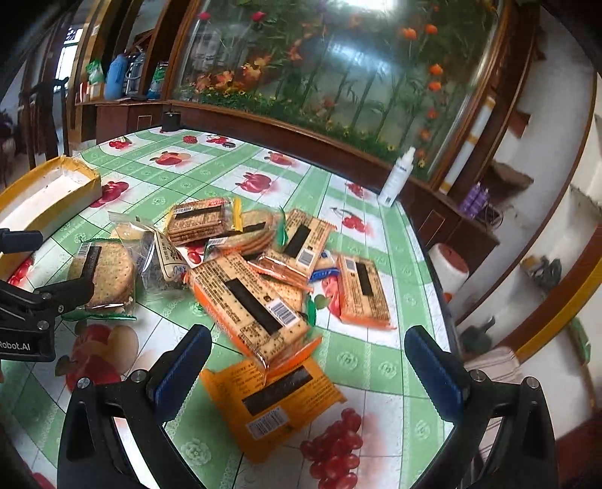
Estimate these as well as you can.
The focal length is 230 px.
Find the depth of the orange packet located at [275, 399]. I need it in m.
~0.147 m
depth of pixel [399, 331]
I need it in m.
~0.266 m
